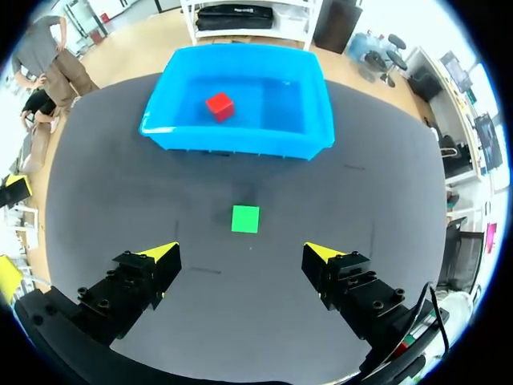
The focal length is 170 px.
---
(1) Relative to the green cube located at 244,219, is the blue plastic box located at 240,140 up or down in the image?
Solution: up
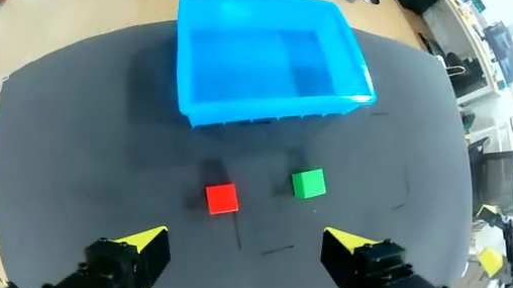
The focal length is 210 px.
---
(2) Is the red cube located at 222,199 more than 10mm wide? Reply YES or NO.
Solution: YES
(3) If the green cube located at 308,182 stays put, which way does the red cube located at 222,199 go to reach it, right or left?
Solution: right
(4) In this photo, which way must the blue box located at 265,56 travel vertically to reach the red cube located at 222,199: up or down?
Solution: down
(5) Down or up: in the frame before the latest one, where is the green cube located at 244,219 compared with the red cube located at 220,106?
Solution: down
